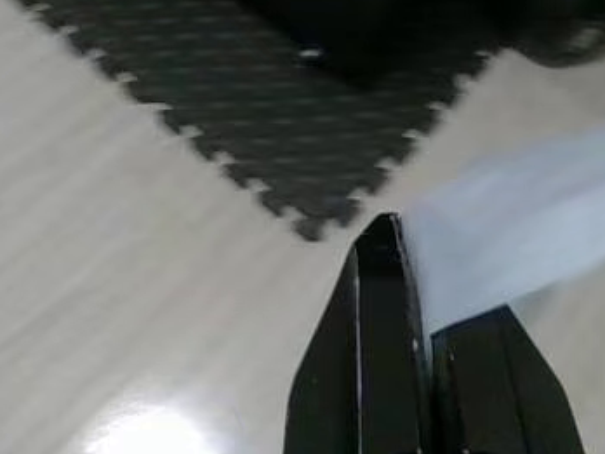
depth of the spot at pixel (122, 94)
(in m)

0.89 m.

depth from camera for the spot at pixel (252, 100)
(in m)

0.87 m.

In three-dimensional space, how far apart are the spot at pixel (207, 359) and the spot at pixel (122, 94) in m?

0.34 m.

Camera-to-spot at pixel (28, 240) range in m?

0.84 m.

